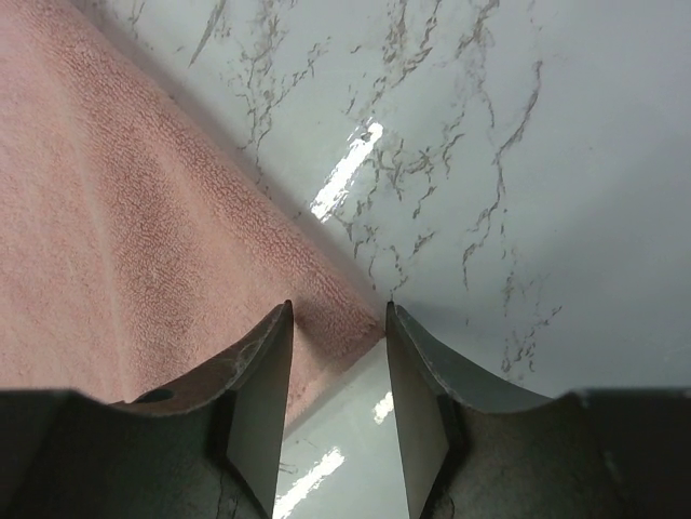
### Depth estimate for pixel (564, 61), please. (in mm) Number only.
117

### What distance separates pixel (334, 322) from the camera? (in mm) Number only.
154

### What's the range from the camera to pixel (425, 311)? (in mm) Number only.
148

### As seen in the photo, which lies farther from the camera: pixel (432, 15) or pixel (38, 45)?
pixel (38, 45)

